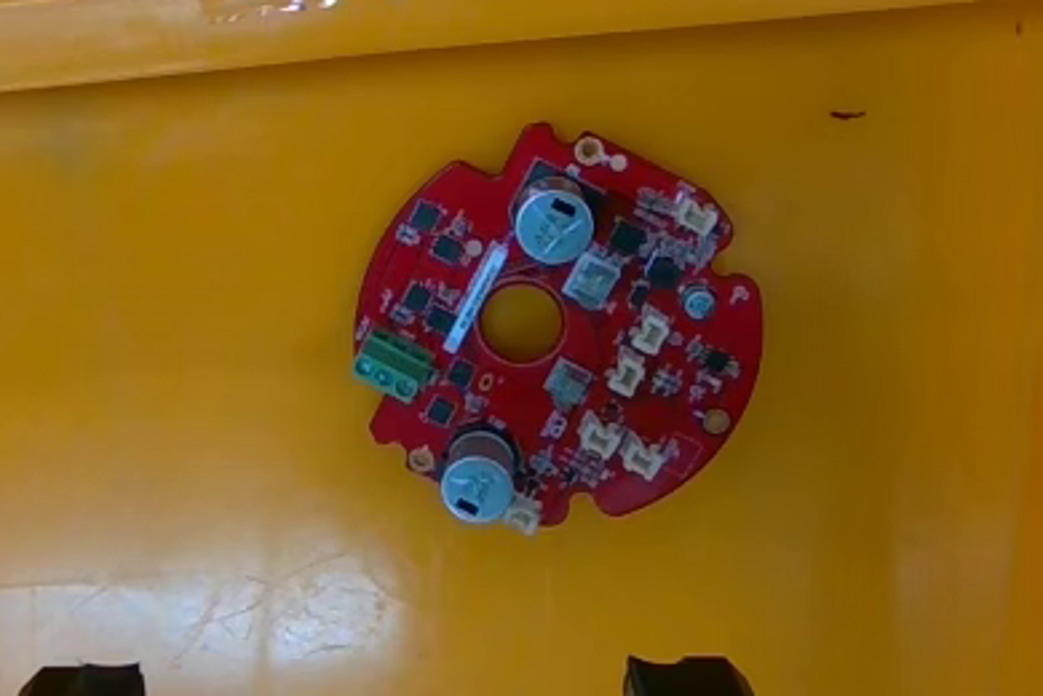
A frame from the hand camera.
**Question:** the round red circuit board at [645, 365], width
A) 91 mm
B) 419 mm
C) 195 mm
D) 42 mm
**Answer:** A) 91 mm

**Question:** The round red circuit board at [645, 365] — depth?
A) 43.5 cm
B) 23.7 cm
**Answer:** B) 23.7 cm

